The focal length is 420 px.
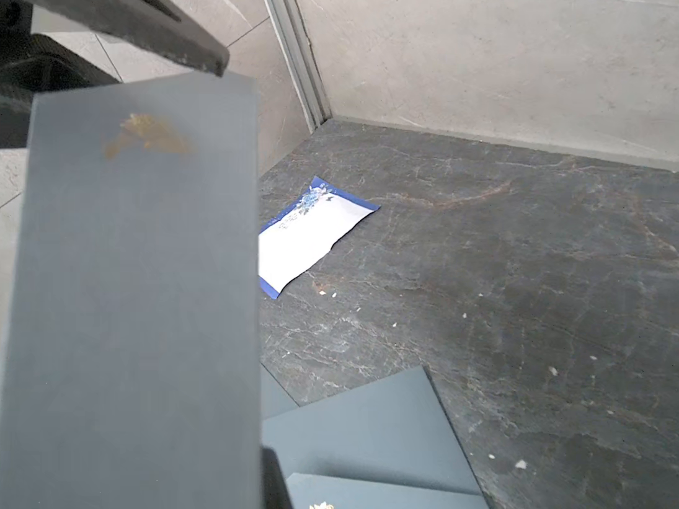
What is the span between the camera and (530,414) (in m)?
0.321

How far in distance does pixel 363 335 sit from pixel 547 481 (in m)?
0.160

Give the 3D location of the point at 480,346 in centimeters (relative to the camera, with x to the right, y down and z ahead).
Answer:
(10.6, 6.7, 36.3)

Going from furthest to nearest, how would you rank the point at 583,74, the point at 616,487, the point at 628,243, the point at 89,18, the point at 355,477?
1. the point at 583,74
2. the point at 628,243
3. the point at 355,477
4. the point at 616,487
5. the point at 89,18

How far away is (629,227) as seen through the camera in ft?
1.326

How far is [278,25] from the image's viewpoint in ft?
2.145

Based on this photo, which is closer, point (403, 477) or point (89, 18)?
point (89, 18)

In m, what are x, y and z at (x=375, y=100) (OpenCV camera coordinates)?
(0.051, -0.229, 0.674)

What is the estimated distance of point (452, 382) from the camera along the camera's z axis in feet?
1.141

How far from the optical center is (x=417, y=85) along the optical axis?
0.597 meters

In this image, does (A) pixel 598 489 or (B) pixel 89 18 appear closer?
(B) pixel 89 18

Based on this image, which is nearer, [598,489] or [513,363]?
[598,489]

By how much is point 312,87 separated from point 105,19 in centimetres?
68.7

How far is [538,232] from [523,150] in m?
0.125

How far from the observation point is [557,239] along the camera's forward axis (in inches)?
16.36

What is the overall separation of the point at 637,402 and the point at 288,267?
1.020 ft

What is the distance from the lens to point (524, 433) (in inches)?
12.31

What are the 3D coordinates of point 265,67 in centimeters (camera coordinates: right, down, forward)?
(-12.7, -29.2, 67.0)

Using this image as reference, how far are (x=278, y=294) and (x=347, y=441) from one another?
0.177m

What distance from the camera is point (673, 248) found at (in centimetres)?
38.1

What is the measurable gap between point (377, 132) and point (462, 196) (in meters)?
0.203

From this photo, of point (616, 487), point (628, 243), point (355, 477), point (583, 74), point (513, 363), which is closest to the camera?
point (616, 487)

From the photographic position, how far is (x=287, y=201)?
23.03 inches
